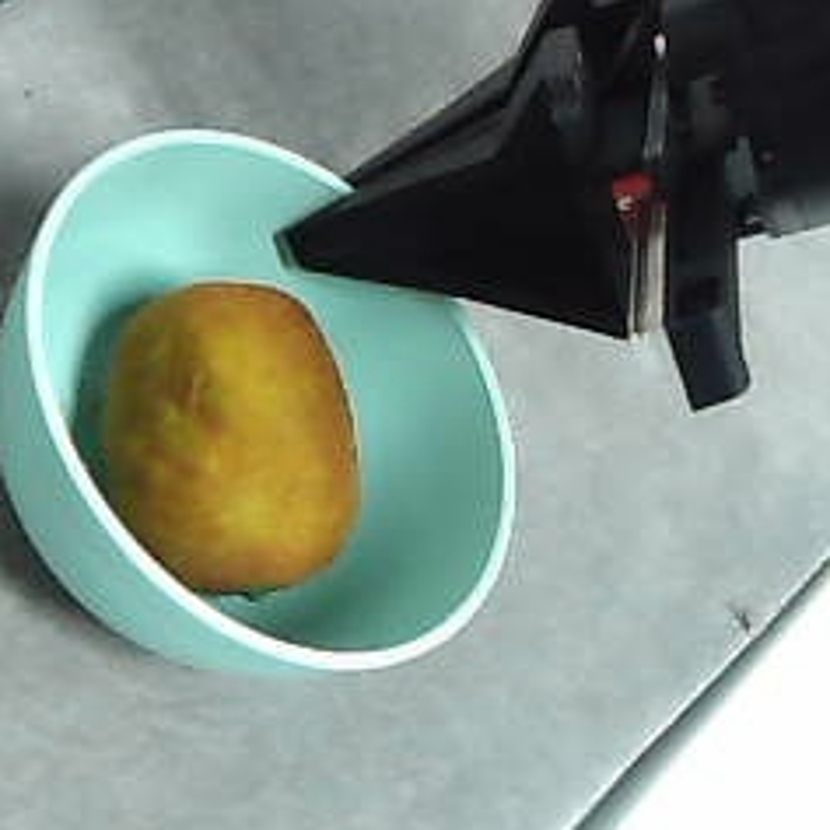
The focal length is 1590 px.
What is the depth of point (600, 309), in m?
0.335
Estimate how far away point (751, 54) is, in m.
0.306
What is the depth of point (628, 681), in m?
0.417
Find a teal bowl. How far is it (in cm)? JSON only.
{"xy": [176, 208], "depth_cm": 35.4}
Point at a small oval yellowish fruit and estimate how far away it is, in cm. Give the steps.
Location: (229, 450)
Opposite edges: (231, 281), (231, 590)
Size in the image = 590 − 281 = 309 px
Actual size ≈ 6.7 cm
Distance from the camera = focal length × actual size / size in the image = 1590 × 6.7 / 309 = 34.5 cm
